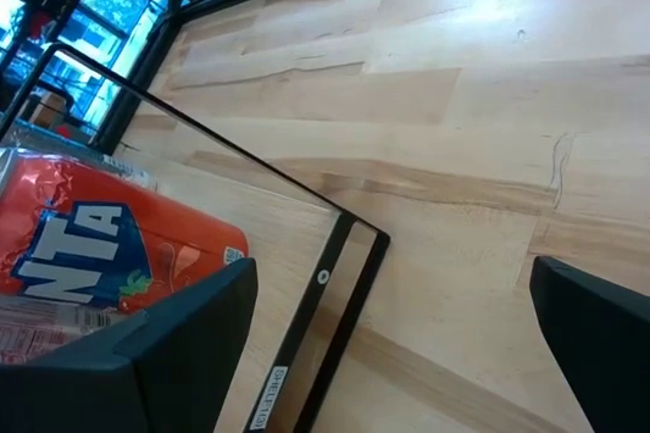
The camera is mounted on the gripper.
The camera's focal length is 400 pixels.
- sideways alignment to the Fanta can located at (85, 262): 0.135 m to the left
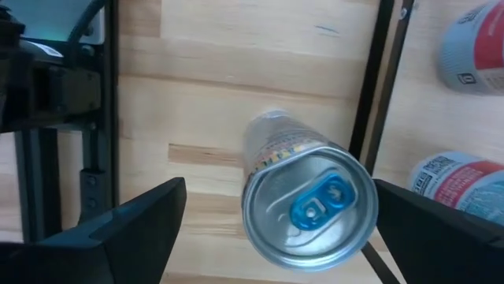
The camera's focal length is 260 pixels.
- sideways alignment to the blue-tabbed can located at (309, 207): 0.011 m to the right
